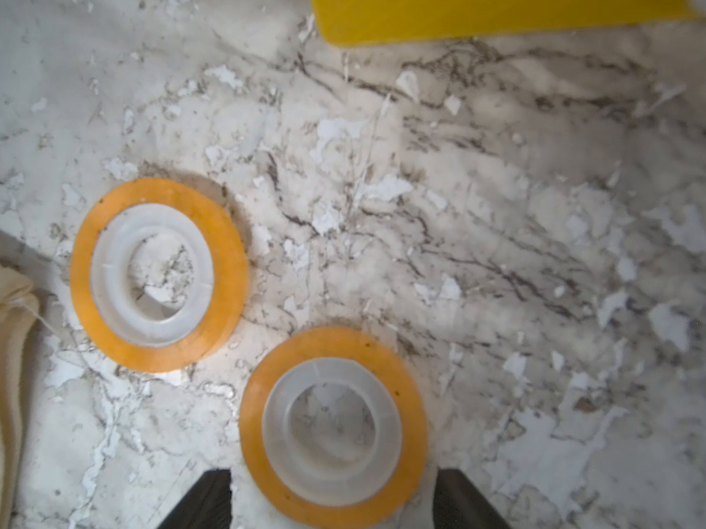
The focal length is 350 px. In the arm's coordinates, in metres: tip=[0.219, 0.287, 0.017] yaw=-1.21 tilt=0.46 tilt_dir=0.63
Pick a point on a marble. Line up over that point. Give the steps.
Marble: pixel (544, 206)
Going straight down, the gripper lands at: (327, 480)
Gap right in the picture ≈ 0.058 m
Gap up in the picture ≈ 0.072 m
Picture right, in the arm's axes = (cos(yaw), sin(yaw)) = (cos(-1.21), sin(-1.21)) = (0.353, -0.936)
Picture up, in the arm's axes = (-sin(yaw), cos(yaw)) = (0.936, 0.353)
Move = gap right × picture right + gap up × picture up = 0.058 × (0.353, -0.936) + 0.072 × (0.936, 0.353) = (0.088, -0.029) m
Goal = tip + move = (0.219, 0.287) + (0.088, -0.029) = (0.307, 0.258) m
Distance to move = √(0.088² + (-0.029)²) = 0.093 m
Already lined up (within 0.02 m)? 0.093 ≥ 0.02, so no
